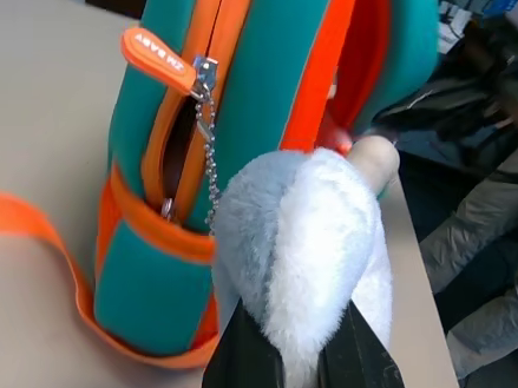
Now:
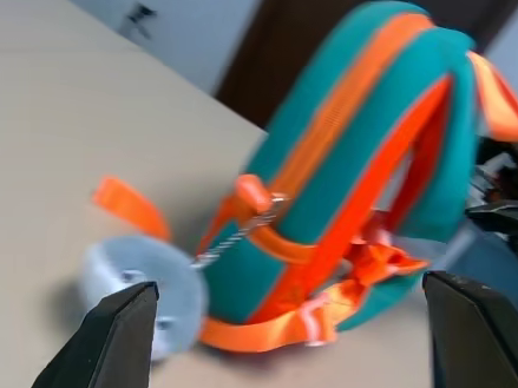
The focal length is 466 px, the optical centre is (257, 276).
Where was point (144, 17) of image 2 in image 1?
out of view
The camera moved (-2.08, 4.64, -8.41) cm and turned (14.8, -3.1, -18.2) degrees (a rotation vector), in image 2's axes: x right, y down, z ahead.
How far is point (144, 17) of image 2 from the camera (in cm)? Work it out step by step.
Match in image 1: out of view, so can't triangulate
Depth: about 233.1 cm
